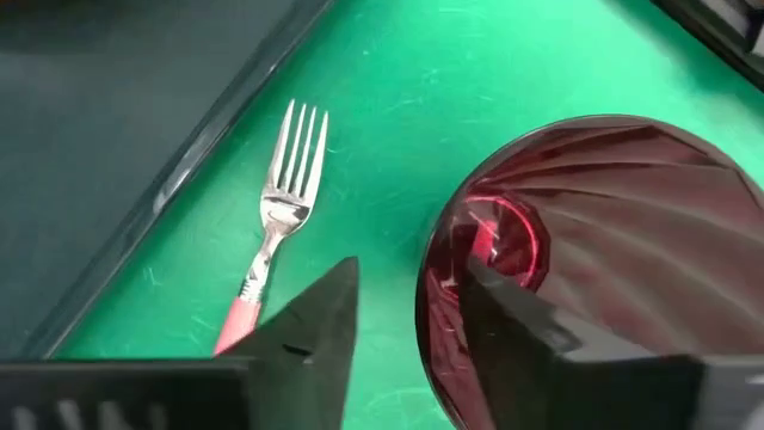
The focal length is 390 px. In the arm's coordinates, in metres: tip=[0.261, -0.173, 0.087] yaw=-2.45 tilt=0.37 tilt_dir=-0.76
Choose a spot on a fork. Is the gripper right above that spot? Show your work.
Fork: at (288, 198)
Where the gripper would land: (408, 250)
Offset right in the picture ≈ -0.060 m
Offset up in the picture ≈ 0.026 m
Picture right, in the arm's axes = (cos(yaw), sin(yaw)) = (cos(-2.45), sin(-2.45)) = (-0.770, -0.638)
Picture up, in the arm's axes = (-sin(yaw), cos(yaw)) = (0.638, -0.770)
Move = offset right * picture right + offset up * picture up = -0.060 * (-0.770, -0.638) + 0.026 * (0.638, -0.770) = (0.063, 0.018) m
Target = tip + move = (0.261, -0.173) + (0.063, 0.018) = (0.324, -0.155) m
Distance to move = sqrt(0.063^2 + 0.018^2) = 0.066 m
Lined up (within 0.02 m)? 0.066 >= 0.02, so no
